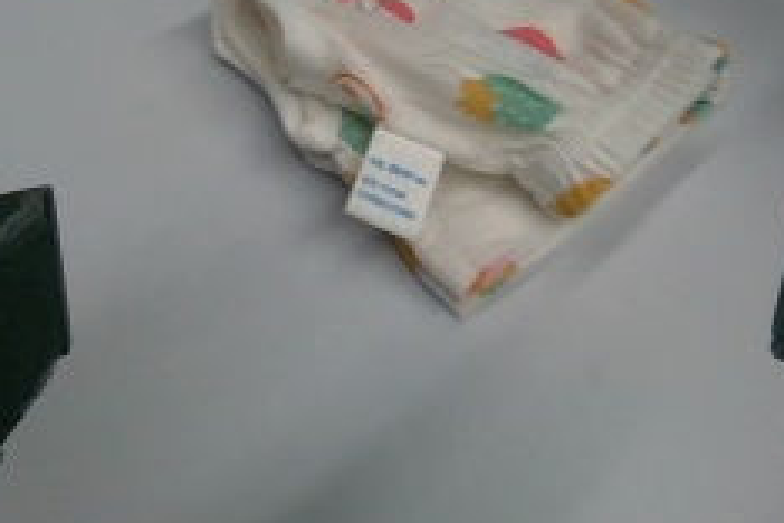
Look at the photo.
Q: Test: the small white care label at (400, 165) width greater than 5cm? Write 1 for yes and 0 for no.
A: 0
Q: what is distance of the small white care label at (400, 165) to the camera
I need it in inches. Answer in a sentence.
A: From the lens, the small white care label at (400, 165) is about 7.8in away.
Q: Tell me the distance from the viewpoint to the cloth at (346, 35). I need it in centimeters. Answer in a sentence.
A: From the viewpoint of this photo, the cloth at (346, 35) is 21.2cm away.
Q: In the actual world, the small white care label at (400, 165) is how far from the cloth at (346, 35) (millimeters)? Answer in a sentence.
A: Going straight from the small white care label at (400, 165) to the cloth at (346, 35) covers 43mm.
